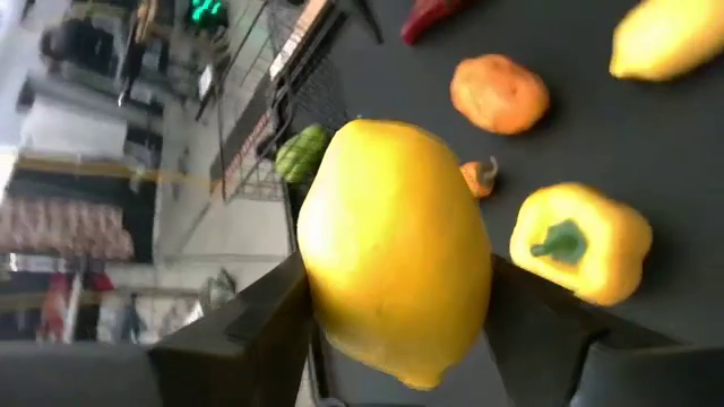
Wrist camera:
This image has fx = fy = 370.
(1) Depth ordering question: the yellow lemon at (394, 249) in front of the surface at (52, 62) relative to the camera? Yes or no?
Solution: Yes
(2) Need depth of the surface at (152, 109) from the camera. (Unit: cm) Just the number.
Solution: 513
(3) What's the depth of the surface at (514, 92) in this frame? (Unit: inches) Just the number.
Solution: 12
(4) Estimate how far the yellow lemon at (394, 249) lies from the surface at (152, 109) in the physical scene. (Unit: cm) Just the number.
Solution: 603
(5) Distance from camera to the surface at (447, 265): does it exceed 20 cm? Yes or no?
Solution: No
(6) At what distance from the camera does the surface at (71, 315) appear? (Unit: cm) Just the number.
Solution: 323
